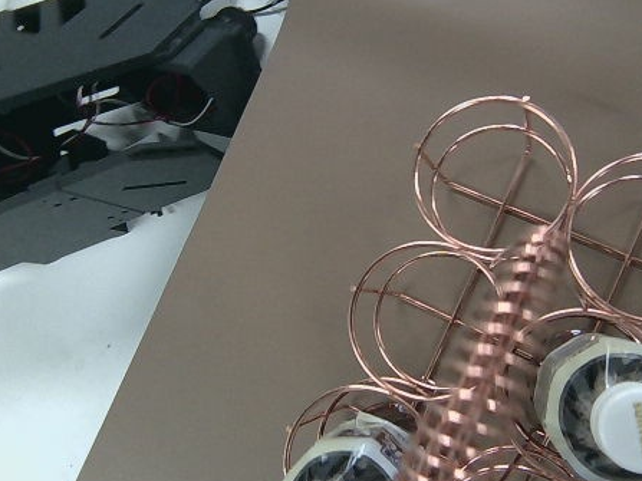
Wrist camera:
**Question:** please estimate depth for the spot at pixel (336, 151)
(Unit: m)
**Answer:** It's about 0.50 meters away.

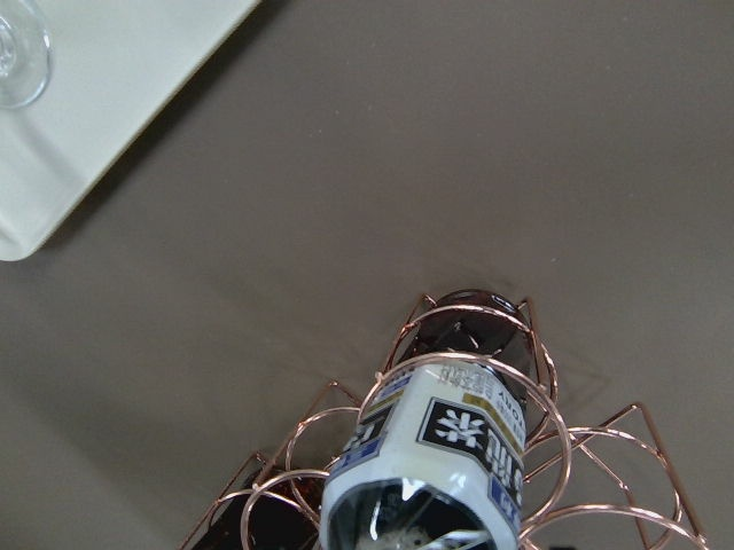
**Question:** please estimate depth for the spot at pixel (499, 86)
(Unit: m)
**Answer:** It's about 0.28 meters away.

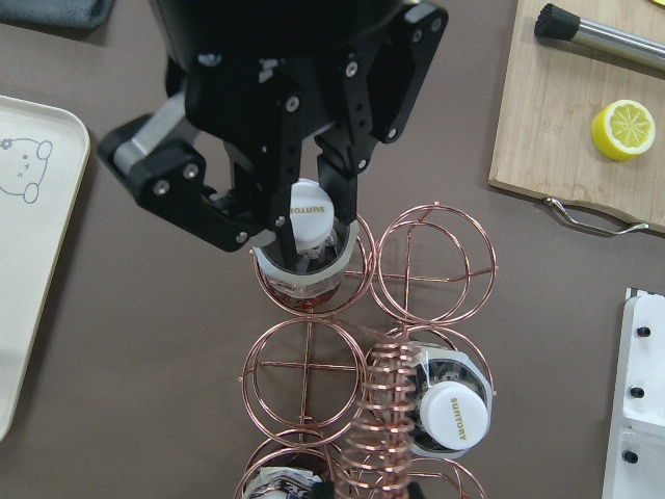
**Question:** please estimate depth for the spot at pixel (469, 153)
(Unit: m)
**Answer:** It's about 0.50 meters away.

